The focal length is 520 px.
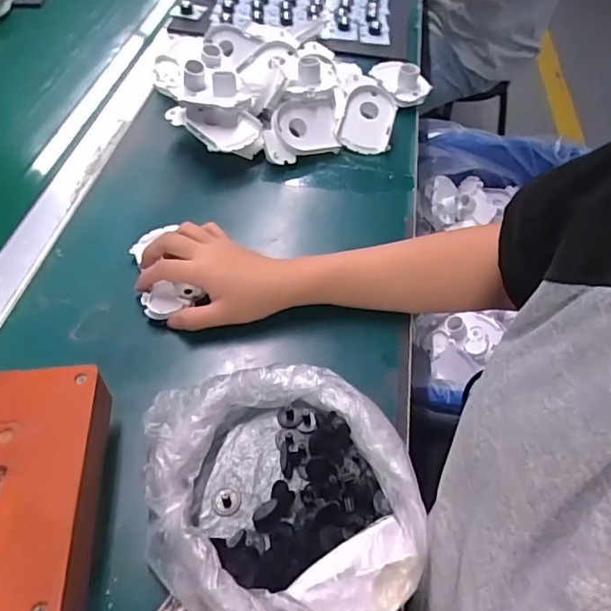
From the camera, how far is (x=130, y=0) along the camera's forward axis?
0.830 meters

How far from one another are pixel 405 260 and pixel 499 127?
1.006 meters

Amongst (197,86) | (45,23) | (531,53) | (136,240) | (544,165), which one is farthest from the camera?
(531,53)

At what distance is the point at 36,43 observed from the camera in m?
0.771

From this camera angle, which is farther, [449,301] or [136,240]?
[136,240]

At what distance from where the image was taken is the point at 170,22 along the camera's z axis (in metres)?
0.759

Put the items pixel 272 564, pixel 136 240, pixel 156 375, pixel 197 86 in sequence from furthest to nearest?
pixel 197 86 → pixel 136 240 → pixel 156 375 → pixel 272 564

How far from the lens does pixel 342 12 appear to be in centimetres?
76.8

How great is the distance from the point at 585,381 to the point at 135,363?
336 mm

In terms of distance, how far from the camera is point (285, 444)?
1.299 feet

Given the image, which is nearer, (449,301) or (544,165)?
(449,301)

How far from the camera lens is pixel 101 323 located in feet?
1.499

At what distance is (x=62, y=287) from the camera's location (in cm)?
46.8

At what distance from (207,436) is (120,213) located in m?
0.262

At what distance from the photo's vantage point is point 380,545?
0.337 meters

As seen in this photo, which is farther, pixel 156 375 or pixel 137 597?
pixel 156 375

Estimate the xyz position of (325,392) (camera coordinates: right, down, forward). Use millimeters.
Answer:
(16, 67, 410)

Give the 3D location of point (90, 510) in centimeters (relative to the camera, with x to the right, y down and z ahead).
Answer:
(-13.8, 13.1, 35.0)

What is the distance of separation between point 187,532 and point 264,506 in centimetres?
5.9

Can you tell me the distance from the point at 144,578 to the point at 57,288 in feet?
0.818

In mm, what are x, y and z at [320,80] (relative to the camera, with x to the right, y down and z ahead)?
(18, -268, 609)

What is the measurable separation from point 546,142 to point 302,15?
1.448 feet

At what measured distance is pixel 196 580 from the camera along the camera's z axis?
321mm
